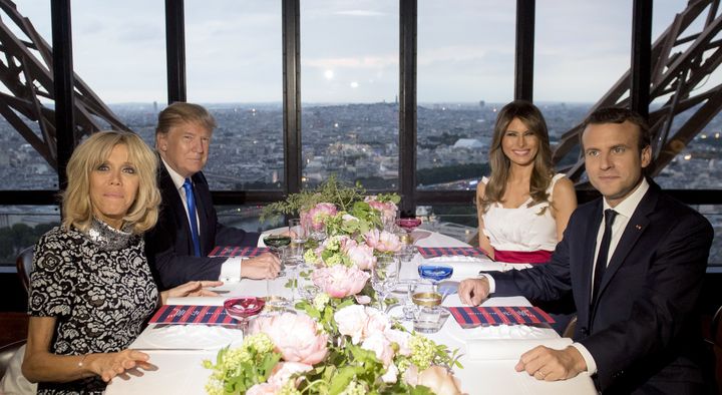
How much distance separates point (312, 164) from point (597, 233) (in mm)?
2968

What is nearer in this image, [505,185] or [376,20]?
[505,185]

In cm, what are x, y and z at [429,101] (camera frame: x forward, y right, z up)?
(479, 51, 71)

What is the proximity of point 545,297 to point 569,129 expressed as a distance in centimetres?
265

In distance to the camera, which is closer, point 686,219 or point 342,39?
point 686,219

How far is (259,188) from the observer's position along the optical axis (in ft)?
16.0

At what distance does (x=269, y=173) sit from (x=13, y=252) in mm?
2005

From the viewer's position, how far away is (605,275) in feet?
6.64

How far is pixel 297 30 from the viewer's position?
15.4ft

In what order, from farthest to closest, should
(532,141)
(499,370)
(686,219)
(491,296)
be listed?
(532,141) → (491,296) → (686,219) → (499,370)

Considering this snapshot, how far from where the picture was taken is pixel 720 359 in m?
2.59

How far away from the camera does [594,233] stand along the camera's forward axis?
2.19 metres

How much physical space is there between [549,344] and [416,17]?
11.1 feet

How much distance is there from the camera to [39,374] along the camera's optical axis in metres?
1.82

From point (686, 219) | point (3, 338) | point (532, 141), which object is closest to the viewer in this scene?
point (686, 219)

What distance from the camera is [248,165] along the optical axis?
4.88m

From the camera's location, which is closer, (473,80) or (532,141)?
(532,141)

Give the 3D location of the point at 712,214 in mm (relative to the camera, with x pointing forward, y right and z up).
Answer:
(4793, 2615, -123)

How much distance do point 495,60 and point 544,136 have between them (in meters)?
1.43

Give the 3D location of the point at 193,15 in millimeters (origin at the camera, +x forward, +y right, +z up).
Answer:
(4695, -1224, 1326)

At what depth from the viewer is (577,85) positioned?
474 cm

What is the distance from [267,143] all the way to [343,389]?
161 inches

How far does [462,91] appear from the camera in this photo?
4801mm
